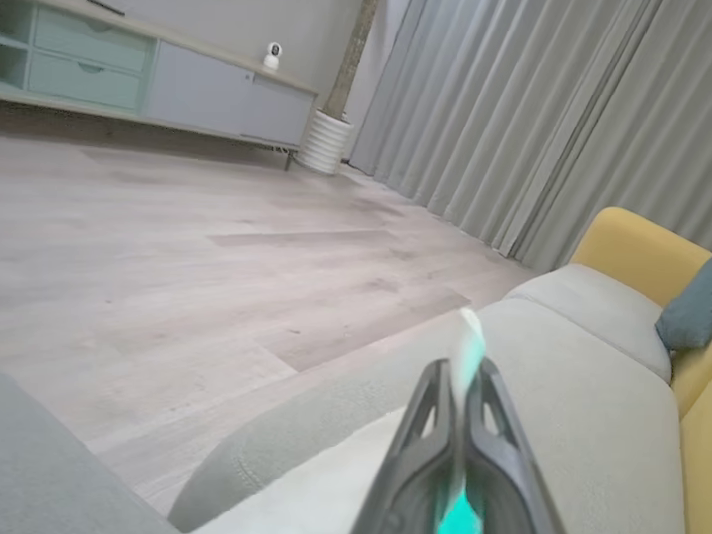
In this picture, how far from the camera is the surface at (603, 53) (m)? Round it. 3.12 m
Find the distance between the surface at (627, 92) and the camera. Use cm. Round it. 306 cm
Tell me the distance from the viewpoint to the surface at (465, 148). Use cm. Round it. 368 cm
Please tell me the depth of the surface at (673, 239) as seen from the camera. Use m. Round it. 2.24 m
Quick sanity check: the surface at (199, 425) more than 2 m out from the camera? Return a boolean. False
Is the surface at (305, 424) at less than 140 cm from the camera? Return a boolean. True
